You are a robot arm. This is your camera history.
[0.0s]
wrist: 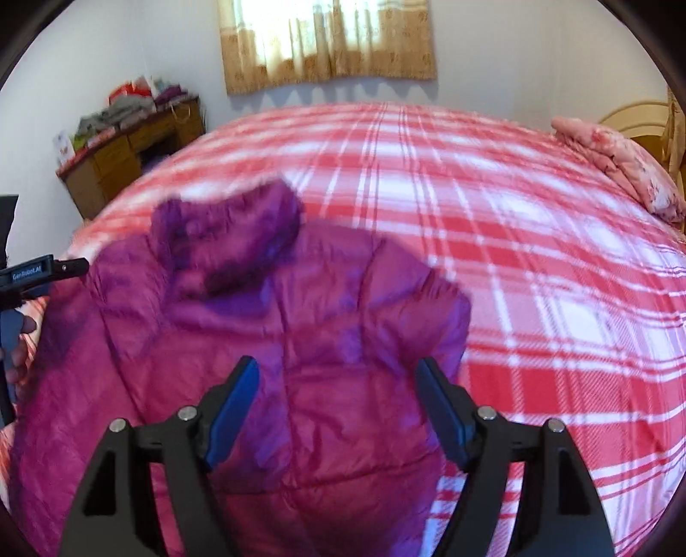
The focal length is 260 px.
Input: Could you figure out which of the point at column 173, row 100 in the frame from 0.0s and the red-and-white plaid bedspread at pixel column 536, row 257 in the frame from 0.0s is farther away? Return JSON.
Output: {"estimate": "point at column 173, row 100 in the frame from 0.0s"}
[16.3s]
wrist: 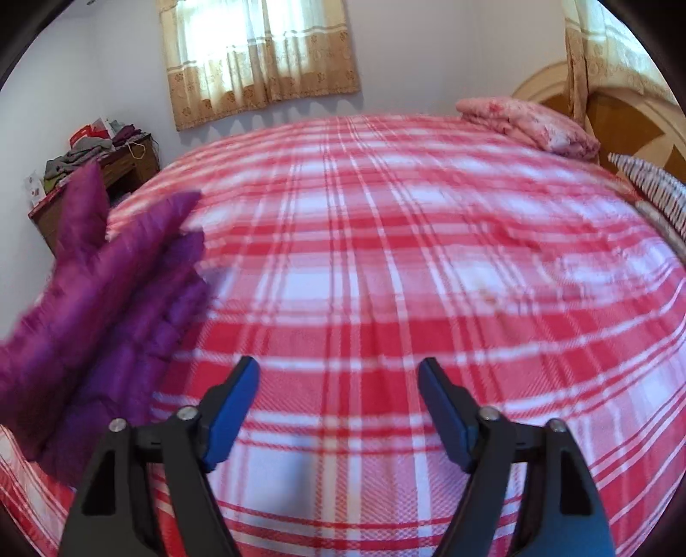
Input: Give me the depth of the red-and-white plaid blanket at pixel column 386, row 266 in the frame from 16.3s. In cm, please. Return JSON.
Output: {"estimate_cm": 23.9}
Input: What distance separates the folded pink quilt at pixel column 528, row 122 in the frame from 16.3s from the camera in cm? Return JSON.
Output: {"estimate_cm": 58.2}
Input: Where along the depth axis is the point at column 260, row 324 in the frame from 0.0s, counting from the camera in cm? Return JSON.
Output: {"estimate_cm": 15.3}
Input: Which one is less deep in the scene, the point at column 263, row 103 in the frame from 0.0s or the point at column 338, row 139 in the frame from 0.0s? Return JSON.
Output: {"estimate": "point at column 338, row 139 in the frame from 0.0s"}
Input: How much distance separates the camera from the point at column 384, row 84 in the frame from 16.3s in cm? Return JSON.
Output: {"estimate_cm": 149.5}
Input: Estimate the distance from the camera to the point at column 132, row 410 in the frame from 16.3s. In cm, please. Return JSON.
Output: {"estimate_cm": 13.0}
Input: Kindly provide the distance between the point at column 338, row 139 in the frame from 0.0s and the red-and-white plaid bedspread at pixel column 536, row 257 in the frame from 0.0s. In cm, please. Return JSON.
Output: {"estimate_cm": 42.5}
